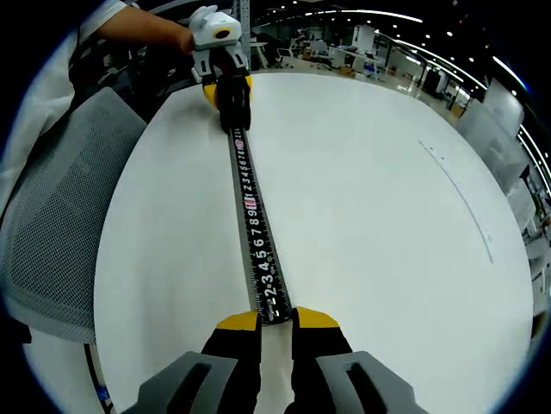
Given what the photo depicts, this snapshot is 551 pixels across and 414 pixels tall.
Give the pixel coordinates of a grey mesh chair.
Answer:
[60, 208]

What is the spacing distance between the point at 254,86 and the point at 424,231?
0.506m

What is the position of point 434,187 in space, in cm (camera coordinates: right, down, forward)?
(22.7, -4.5, 19.1)

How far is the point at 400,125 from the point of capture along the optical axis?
0.294 meters

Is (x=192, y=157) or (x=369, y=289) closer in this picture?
(x=369, y=289)

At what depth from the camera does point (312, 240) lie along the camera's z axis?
153 millimetres

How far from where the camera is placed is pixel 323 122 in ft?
0.904

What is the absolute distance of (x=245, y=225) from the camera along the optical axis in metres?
0.157

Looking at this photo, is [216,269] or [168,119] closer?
[216,269]

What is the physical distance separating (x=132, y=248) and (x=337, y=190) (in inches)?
8.89

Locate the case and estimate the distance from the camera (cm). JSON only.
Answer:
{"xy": [234, 105], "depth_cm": 22.5}

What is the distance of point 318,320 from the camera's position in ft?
0.278

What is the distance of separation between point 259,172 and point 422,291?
0.710ft

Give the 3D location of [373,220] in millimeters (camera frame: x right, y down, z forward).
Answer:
(94, 2, 163)

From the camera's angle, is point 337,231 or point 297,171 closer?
point 337,231

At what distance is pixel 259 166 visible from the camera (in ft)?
0.684

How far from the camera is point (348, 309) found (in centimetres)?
12.4

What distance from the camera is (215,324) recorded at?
11.7 cm
